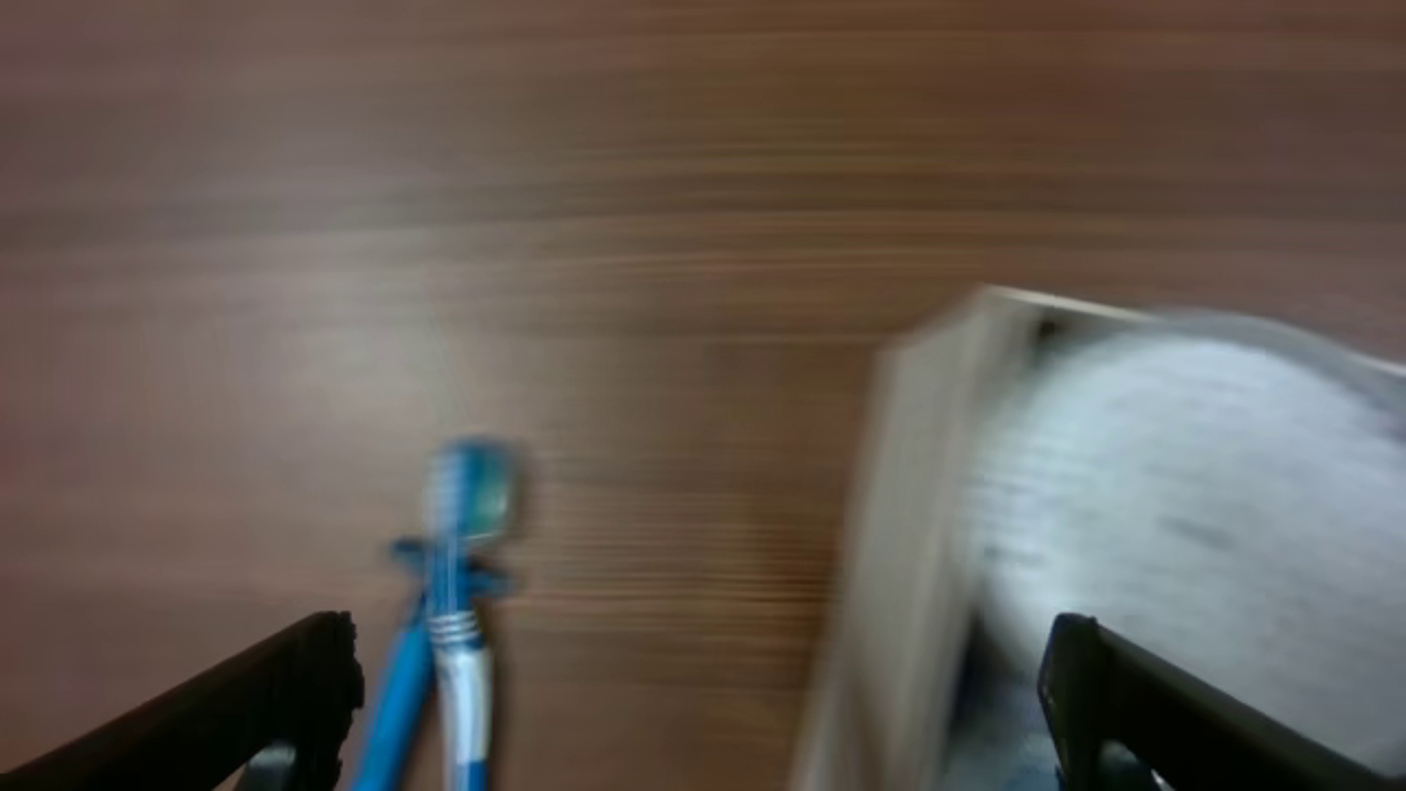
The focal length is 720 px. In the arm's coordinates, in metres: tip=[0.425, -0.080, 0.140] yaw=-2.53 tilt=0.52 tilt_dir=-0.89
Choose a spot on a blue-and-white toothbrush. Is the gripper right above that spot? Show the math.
Blue-and-white toothbrush: at (471, 475)
Going straight down, the gripper lands at: (717, 524)
Offset right in the picture ≈ -0.085 m
Offset up in the picture ≈ 0.015 m
Picture right, in the arm's axes = (cos(yaw), sin(yaw)) = (cos(-2.53), sin(-2.53)) = (-0.819, -0.574)
Picture up, in the arm's axes = (-sin(yaw), cos(yaw)) = (0.574, -0.819)
Move = offset right × picture right + offset up × picture up = -0.085 × (-0.819, -0.574) + 0.015 × (0.574, -0.819) = (0.078, 0.037) m
New position = tip + move = (0.425, -0.080) + (0.078, 0.037) = (0.503, -0.043) m
Distance to move = √(0.078² + 0.037²) = 0.086 m
Lined up (within 0.02 m)? 0.086 ≥ 0.02, so no
